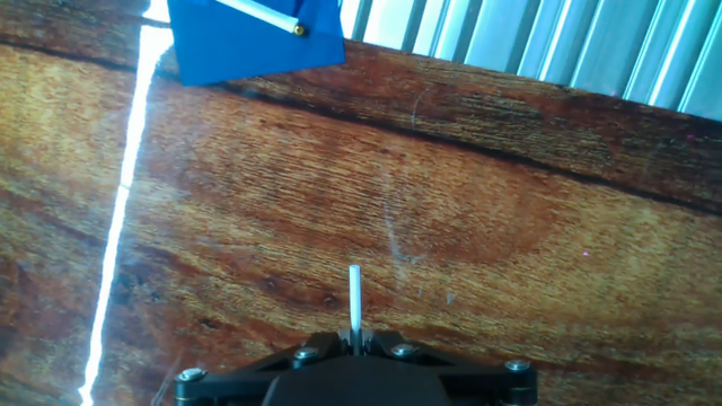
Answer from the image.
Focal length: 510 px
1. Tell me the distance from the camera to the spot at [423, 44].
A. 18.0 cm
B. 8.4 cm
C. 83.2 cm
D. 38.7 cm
D.
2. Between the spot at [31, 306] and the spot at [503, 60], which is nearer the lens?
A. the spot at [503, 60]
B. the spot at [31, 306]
A.
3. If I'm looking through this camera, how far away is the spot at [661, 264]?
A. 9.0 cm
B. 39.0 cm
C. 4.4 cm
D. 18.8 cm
B.
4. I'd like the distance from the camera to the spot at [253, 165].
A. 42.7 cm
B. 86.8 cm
A.
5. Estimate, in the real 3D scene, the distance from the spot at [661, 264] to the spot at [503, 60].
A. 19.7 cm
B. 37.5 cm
A.
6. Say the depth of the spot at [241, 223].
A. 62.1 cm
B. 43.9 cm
B.
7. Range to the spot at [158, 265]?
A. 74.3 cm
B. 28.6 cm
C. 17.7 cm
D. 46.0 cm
D.
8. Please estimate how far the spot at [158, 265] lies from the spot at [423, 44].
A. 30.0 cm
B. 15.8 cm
A.
